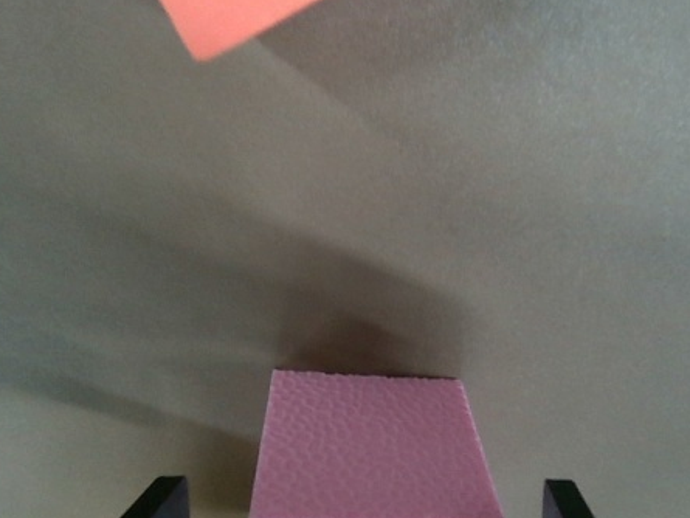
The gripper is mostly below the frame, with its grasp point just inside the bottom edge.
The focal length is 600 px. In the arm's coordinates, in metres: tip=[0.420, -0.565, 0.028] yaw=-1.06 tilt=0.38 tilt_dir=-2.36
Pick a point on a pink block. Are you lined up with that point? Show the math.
Pink block: at (368, 503)
Spot straight below the gripper: (365, 513)
Offset right in the image ≈ 0.001 m
Offset up in the image ≈ 0.020 m
Image right, in the arm's axes = (cos(yaw), sin(yaw)) = (cos(-1.06), sin(-1.06)) = (0.489, -0.872)
Image up, in the arm's axes = (-sin(yaw), cos(yaw)) = (0.872, 0.489)
Move = offset right × image right + offset up × image up = 0.001 × (0.489, -0.872) + 0.020 × (0.872, 0.489) = (0.018, 0.009) m
New position = tip + move = (0.420, -0.565) + (0.018, 0.009) = (0.438, -0.556) m
Length of the move = √(0.018² + 0.009²) = 0.02012 m
Lined up (within 0.02 m)? 0.02012 ≥ 0.02, so no
